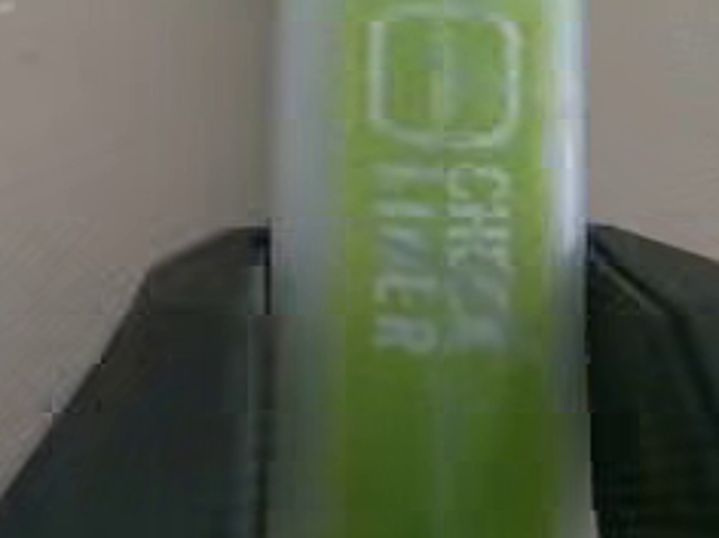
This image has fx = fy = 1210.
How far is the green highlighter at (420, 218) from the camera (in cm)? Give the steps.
Physical size ≈ 2.4 cm
Endpoints: (273, 218), (582, 218)
Size in the image = 582 − 273 = 309 px
Distance from the camera = focal length × physical size ÷ size in the image = 1210 × 2.4 ÷ 309 = 9.4 cm
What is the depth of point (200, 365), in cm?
7.4
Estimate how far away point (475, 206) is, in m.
0.092
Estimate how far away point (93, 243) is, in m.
0.101
